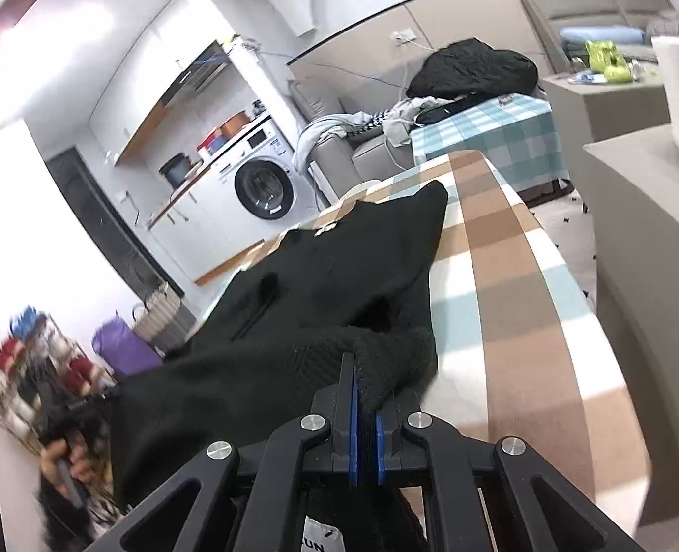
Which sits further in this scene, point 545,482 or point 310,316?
point 310,316

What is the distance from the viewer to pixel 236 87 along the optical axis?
235.4 centimetres

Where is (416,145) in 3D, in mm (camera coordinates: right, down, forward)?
(323, -563, 1181)

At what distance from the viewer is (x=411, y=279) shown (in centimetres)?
29.8

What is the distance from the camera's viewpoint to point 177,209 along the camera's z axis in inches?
102.50

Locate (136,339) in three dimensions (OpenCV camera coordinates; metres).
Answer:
(-1.217, 0.359, 1.468)

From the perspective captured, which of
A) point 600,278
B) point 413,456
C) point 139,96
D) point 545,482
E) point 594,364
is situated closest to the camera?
point 545,482

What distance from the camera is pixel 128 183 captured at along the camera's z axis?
2.772 metres

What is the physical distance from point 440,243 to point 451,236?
0.054ft

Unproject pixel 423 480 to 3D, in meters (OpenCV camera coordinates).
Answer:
(0.021, 0.053, 0.063)

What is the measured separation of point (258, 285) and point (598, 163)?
1.738 ft

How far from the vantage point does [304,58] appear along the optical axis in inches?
84.04

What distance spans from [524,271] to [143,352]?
1877 mm

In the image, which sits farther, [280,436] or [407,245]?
[407,245]

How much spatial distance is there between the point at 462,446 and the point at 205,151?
2.806 m

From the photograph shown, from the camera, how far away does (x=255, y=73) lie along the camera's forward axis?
1.754m

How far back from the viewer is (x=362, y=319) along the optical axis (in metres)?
0.304

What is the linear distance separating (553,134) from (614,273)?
87.0 cm

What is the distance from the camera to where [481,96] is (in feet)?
4.217

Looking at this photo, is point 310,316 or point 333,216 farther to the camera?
point 333,216

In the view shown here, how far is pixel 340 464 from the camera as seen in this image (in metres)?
0.066

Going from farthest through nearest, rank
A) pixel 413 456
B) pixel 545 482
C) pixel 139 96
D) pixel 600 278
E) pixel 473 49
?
pixel 139 96, pixel 473 49, pixel 600 278, pixel 413 456, pixel 545 482

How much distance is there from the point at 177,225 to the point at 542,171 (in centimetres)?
301.2
